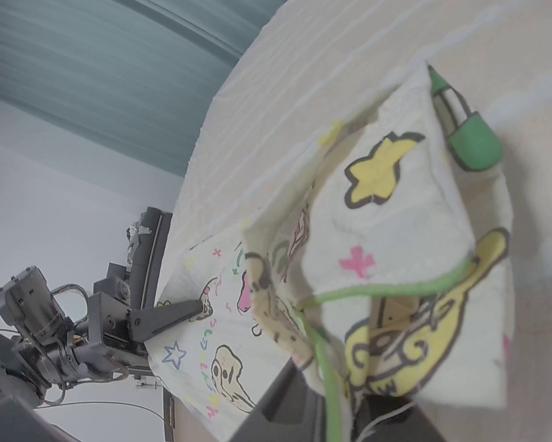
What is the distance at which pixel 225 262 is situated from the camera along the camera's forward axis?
204mm

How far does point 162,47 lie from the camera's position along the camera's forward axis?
1.307 metres

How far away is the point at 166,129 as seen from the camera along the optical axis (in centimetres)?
197.7

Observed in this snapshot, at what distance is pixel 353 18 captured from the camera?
0.750ft

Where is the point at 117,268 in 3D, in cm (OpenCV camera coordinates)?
(-149.7, 43.3, 202.1)

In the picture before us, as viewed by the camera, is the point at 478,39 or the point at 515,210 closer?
the point at 515,210

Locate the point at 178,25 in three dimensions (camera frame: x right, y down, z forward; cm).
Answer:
(-68.1, -119.6, 118.1)

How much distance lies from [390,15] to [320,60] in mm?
110

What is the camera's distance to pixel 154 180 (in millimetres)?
2415

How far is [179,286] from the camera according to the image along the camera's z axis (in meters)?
0.220

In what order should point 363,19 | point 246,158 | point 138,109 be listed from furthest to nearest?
point 138,109 > point 246,158 > point 363,19

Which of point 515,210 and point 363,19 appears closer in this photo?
point 515,210

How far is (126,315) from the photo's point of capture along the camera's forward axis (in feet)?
0.655

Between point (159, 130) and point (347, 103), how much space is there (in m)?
2.247

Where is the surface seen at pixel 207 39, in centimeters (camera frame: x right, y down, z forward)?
(-49.1, -113.7, 126.7)

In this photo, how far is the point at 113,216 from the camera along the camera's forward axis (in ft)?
7.675

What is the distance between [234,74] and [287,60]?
749mm

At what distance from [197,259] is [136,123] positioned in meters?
2.268

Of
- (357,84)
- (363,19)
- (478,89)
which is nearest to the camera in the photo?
(478,89)

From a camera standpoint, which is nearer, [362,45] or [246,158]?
[362,45]

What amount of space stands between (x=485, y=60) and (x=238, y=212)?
0.306 metres

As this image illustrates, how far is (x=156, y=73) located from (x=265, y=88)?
1.586 meters

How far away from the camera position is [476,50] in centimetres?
8.7
